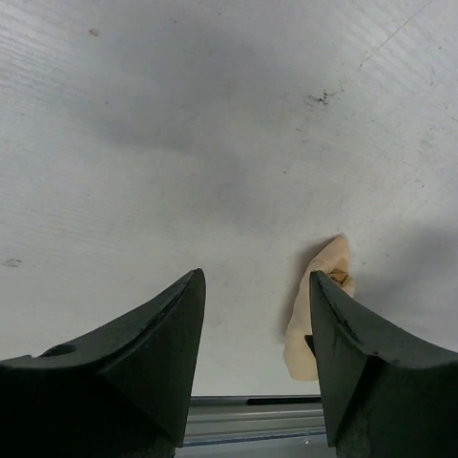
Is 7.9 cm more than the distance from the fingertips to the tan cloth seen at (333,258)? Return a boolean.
False

